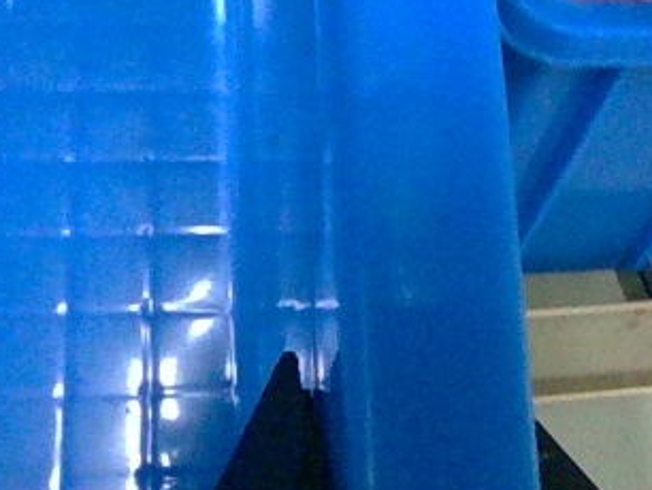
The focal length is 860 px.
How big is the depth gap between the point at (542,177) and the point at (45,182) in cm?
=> about 6.4 centimetres
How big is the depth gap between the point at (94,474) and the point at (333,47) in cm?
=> about 13.5 centimetres
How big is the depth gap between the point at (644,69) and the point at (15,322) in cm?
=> about 6.4 centimetres
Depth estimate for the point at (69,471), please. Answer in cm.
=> about 21.2 centimetres
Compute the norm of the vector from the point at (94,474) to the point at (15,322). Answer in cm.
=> about 4.4 centimetres
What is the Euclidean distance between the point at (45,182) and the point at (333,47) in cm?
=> about 17.3 centimetres
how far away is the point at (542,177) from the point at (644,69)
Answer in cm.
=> about 5.0 centimetres
